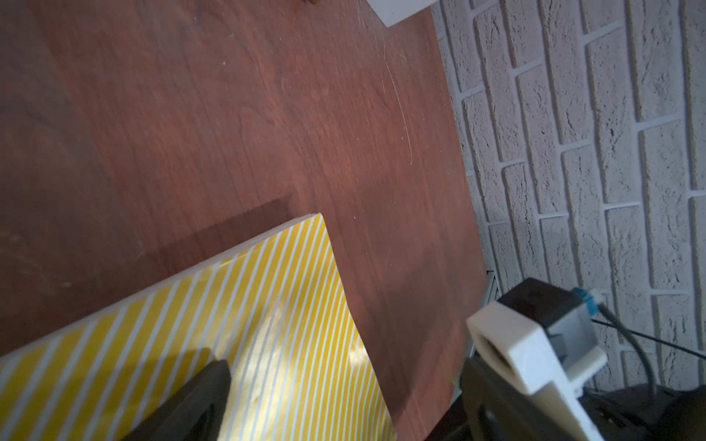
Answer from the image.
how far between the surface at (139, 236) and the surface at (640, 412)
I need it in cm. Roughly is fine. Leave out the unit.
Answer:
33
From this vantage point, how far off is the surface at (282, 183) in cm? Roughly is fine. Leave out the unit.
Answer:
15
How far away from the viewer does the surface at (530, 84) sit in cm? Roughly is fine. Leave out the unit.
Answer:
43
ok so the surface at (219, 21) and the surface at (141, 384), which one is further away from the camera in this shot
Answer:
surface at (219, 21)
